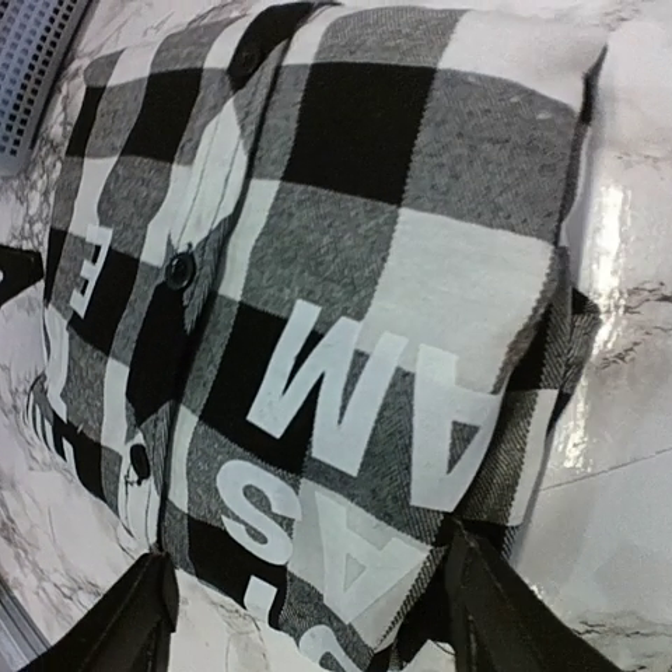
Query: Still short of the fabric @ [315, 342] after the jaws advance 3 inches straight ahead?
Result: nope
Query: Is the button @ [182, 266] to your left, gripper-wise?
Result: yep
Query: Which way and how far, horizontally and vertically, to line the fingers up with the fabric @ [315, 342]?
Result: 0.2 inches right; 1.3 inches up
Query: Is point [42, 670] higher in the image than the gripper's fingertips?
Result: nope
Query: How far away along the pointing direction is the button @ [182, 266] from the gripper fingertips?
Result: 3.1 inches
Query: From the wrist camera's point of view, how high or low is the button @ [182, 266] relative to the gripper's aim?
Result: 1.7 inches up
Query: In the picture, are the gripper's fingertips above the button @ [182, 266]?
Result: nope
